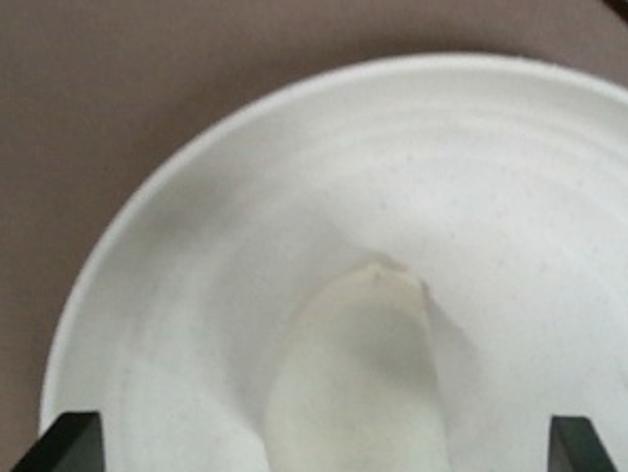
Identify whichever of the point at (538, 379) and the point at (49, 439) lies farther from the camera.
The point at (538, 379), by depth.
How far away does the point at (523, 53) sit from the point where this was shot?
0.202 m from the camera.
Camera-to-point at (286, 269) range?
Roughly 0.214 m from the viewpoint.
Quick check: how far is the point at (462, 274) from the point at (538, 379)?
Around 0.036 m.
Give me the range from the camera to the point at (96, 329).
0.203 m, roughly.
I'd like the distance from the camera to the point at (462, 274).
I'd say 0.213 m.
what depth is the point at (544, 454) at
Depth: 0.224 m.
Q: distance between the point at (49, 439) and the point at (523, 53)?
Estimated: 0.138 m.
